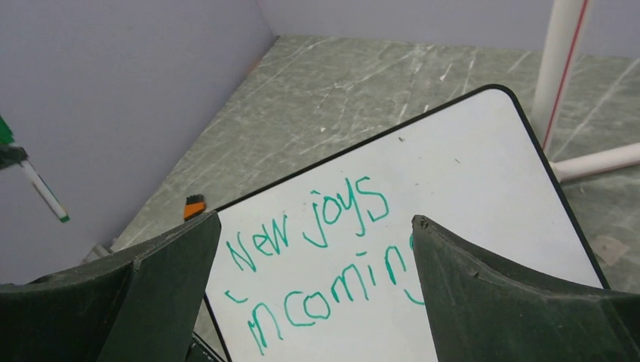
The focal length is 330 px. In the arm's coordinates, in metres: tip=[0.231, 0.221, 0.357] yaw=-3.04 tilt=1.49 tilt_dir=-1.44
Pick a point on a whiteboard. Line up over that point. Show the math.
Whiteboard: at (314, 296)
Where the gripper would land: (414, 328)
Offset right in the image ≈ -0.103 m
Offset up in the image ≈ 0.037 m
Image right, in the arm's axes = (cos(yaw), sin(yaw)) = (cos(-3.04), sin(-3.04)) = (-0.995, -0.101)
Image up, in the arm's axes = (-sin(yaw), cos(yaw)) = (0.101, -0.995)
Move = offset right × image right + offset up × image up = -0.103 × (-0.995, -0.101) + 0.037 × (0.101, -0.995) = (0.106, -0.026) m
New position = tip + move = (0.231, 0.221) + (0.106, -0.026) = (0.337, 0.195) m
Length of the move = √(0.106² + (-0.026)²) = 0.109 m
Already lined up (within 0.02 m)? 0.109 ≥ 0.02, so no
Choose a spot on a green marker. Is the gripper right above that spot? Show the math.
Green marker: at (38, 184)
Where the gripper would land: (414, 328)
Offset right in the image ≈ -0.341 m
Offset up in the image ≈ 0.126 m
Image right, in the arm's axes = (cos(yaw), sin(yaw)) = (cos(-3.04), sin(-3.04)) = (-0.995, -0.101)
Image up, in the arm's axes = (-sin(yaw), cos(yaw)) = (0.101, -0.995)
Move = offset right × image right + offset up × image up = -0.341 × (-0.995, -0.101) + 0.126 × (0.101, -0.995) = (0.352, -0.091) m
New position = tip + move = (0.231, 0.221) + (0.352, -0.091) = (0.583, 0.130) m
Length of the move = √(0.352² + (-0.091)²) = 0.364 m
Lined up (within 0.02 m)? 0.364 ≥ 0.02, so no
